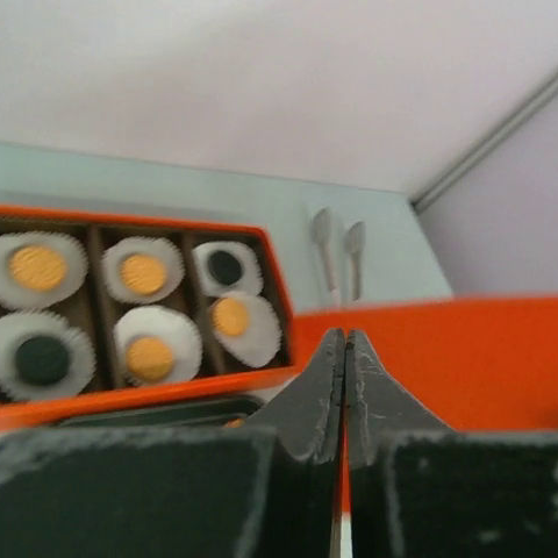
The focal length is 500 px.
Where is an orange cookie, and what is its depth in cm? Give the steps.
Position in the image: (38, 267)
Edge pixels: (29, 287), (45, 246)
Size in pixels = sqrt((45 - 29)^2 + (287 - 246)^2) = 44 px
Physical size ≈ 4.5 cm
Depth = focal length * physical size / size in pixels = 500 * 4.5 / 44 = 51.1 cm
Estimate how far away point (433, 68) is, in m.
0.72
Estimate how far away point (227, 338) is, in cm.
59.5
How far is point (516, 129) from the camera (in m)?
0.91
